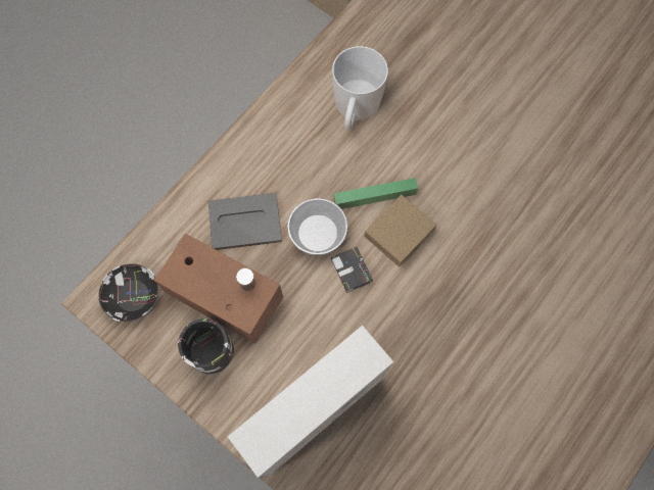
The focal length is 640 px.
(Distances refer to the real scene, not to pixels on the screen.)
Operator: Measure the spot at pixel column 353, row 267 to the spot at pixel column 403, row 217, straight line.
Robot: approx. 10.5 cm
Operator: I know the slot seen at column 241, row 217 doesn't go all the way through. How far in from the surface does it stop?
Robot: approx. 0.6 cm
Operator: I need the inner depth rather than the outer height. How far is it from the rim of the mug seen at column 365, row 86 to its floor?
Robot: approx. 8.0 cm
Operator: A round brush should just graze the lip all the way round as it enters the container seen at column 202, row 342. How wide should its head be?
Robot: approx. 5.7 cm
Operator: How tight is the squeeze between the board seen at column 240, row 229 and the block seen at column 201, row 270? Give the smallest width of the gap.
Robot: approx. 1.1 cm
